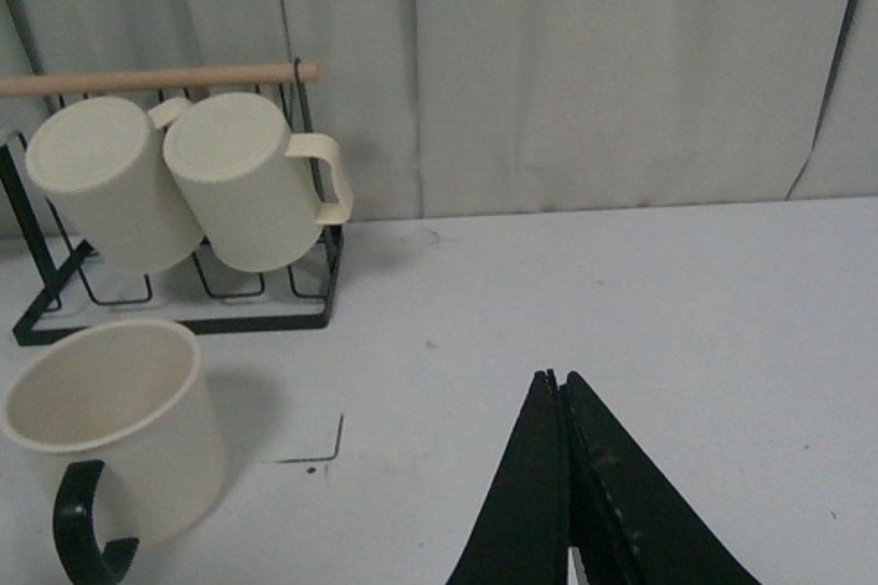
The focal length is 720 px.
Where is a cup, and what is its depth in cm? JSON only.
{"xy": [143, 432], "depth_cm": 33.0}
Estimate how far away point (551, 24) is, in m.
0.54
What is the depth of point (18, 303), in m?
0.56
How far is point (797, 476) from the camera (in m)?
0.41
